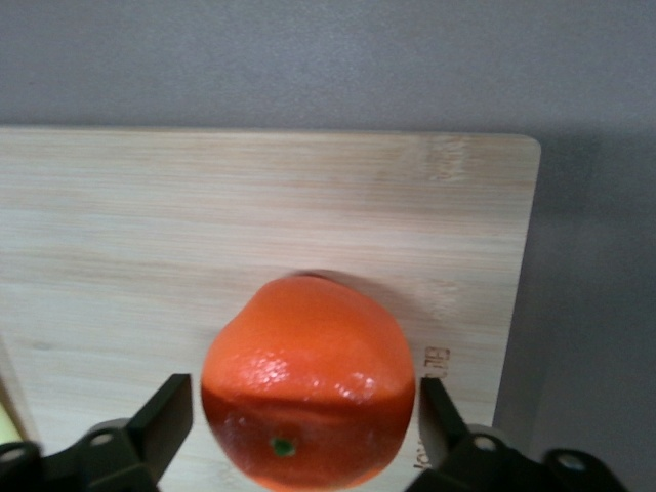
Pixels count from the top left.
the surface at x=55, y=226 depth - 7 in.
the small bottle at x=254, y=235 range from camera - No small bottle in view.
the orange at x=308, y=385 camera distance - 5 in.
the surface at x=160, y=226 z distance from camera - 7 in.
